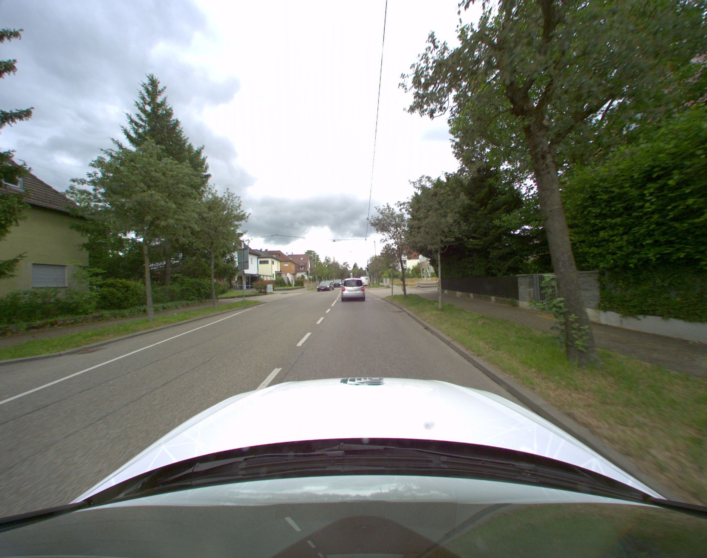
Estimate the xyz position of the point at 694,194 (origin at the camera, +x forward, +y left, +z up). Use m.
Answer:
(4.41, -5.61, 1.36)

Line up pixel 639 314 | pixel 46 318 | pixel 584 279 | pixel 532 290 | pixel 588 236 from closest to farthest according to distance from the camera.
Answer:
pixel 639 314, pixel 588 236, pixel 584 279, pixel 532 290, pixel 46 318

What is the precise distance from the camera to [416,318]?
377 inches

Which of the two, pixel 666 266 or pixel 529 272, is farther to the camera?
pixel 529 272

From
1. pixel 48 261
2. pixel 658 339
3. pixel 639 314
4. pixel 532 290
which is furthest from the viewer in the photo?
pixel 48 261

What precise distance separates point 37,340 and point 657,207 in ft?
49.9

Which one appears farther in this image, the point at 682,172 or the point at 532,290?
the point at 532,290

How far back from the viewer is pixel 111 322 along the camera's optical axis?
36.6 feet

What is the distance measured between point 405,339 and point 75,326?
12607 millimetres

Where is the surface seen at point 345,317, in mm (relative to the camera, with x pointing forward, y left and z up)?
(10244, 512, -1541)

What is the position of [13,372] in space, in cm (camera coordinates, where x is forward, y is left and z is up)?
(527, 688, -187)

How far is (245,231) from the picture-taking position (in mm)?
21316

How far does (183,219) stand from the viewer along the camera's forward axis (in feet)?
33.7

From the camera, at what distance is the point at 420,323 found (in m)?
8.94

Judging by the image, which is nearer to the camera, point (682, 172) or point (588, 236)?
point (682, 172)

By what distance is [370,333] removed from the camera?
7.39 meters

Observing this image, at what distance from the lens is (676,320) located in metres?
4.96

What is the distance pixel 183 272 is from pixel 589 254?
21252mm

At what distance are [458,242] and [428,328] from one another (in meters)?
6.90

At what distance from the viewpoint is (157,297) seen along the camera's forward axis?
1521 centimetres

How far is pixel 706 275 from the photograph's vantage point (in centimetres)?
449

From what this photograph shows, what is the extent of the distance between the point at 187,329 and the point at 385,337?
6.98 metres

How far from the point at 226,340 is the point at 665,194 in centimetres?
958
